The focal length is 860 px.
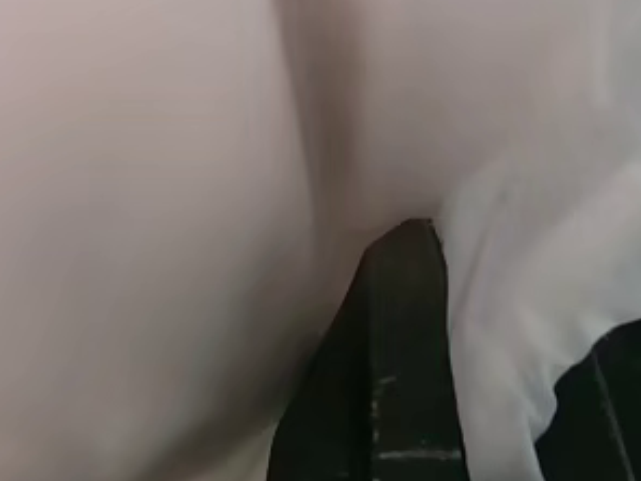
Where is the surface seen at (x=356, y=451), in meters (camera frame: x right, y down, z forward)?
(0.003, 0.016, 0.065)

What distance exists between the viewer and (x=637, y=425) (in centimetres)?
6.5

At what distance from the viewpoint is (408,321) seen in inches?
2.80

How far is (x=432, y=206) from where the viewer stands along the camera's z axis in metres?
0.083

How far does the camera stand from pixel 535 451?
0.063 meters

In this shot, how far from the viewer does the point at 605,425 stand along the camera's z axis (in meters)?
0.065

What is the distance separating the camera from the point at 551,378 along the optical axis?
67 mm

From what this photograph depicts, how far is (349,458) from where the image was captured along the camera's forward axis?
0.214 feet

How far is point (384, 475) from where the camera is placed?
0.062 m

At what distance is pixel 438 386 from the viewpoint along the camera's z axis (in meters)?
0.066
